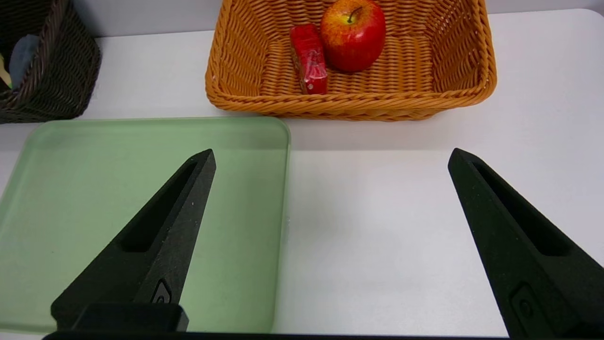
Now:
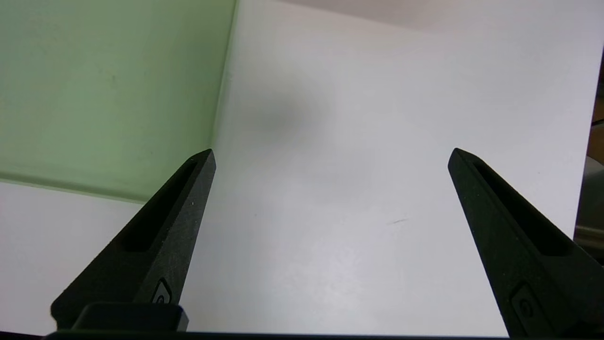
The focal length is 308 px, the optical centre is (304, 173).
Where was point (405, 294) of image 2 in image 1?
out of view
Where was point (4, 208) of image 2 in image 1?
out of view
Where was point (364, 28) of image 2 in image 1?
[397, 153]
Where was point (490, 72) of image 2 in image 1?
[534, 167]
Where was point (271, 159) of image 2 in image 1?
[333, 288]
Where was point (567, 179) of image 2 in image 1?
out of view
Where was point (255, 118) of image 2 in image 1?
[313, 250]
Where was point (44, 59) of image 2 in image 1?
hidden
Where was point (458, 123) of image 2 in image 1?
hidden
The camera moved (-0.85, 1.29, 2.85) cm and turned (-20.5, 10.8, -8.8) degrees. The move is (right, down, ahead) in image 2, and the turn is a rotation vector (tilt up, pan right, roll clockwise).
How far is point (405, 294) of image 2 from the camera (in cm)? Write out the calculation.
Match in image 1: out of view, so can't triangulate
Depth by eye ≈ 32.8 cm
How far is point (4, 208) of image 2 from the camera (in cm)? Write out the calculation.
Match in image 1: out of view, so can't triangulate
Depth by eye ≈ 28.9 cm
